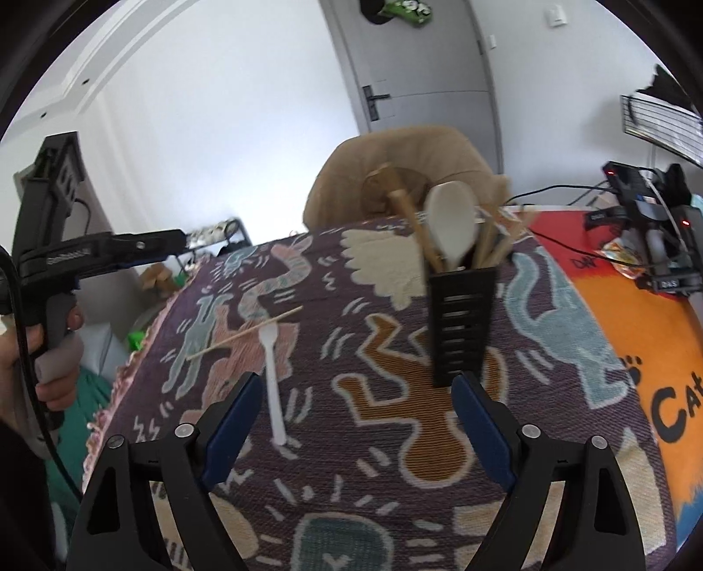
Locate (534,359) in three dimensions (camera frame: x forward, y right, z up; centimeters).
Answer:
(21.4, 17.0, -5.4)

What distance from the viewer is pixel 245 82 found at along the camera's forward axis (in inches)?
46.75

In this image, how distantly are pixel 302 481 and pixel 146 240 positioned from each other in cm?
21.5

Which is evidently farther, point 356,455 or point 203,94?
point 203,94

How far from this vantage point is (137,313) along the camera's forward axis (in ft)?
6.93

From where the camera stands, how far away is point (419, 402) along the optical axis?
220mm

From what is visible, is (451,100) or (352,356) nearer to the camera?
(352,356)

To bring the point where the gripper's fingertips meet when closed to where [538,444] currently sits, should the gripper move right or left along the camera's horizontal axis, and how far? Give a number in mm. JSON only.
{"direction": "right", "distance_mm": 54}

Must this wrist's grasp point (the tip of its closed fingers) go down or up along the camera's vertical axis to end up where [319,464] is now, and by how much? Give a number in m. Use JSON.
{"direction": "down", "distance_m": 0.098}

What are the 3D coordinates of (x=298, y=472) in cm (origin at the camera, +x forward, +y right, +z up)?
(19.2, -4.8, -14.3)

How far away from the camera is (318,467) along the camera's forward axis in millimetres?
193

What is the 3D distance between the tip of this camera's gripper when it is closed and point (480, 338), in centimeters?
10.6

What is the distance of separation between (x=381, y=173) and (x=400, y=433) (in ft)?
2.12

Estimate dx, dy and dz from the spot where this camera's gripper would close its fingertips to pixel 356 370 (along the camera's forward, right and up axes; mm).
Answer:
(135, 0, -31)

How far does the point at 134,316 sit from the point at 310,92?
2.55m

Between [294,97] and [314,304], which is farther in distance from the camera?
[294,97]

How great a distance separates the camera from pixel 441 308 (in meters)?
0.17

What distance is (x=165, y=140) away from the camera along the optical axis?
141.0 cm

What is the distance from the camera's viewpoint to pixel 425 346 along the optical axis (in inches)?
10.44

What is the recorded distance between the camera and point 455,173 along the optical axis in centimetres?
55.2

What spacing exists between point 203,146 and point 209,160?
0.13m

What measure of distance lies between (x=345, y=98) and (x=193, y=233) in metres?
1.51

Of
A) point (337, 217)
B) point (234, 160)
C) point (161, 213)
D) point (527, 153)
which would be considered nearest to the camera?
point (337, 217)

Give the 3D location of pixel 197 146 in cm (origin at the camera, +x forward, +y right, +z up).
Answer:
(147.2, -113.9, 112.3)

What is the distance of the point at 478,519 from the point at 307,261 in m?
0.44

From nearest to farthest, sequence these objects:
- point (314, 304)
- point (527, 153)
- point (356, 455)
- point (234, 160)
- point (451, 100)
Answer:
point (356, 455), point (314, 304), point (527, 153), point (451, 100), point (234, 160)

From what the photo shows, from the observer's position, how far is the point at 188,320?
0.42 m
